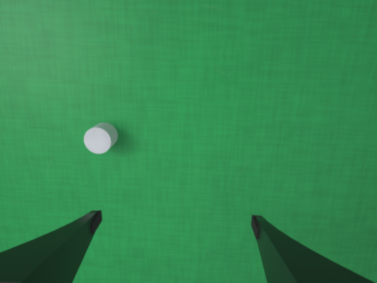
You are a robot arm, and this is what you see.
(1) Please tell me the depth of the spot at column 195, row 241 as seen from the camera.
Solution: 31.1 centimetres
(2) Compute the depth of the cylinder at column 100, row 138 in camera coordinates.
Solution: 25.3 centimetres
(3) how far between the cylinder at column 100, row 138 and the spot at column 76, row 179
Solution: 7.2 centimetres
(4) Does the gap between the lens and the spot at column 356, row 135 exceed 10 centimetres? (yes/no)
Solution: yes
(5) How far is it from the spot at column 356, row 135 over to the spot at column 213, row 177?
Solution: 15.4 centimetres
(6) the depth at the spot at column 54, row 45?
Solution: 25.3 centimetres
(7) What's the camera depth reading for the spot at column 203, row 266?
Solution: 32.0 centimetres
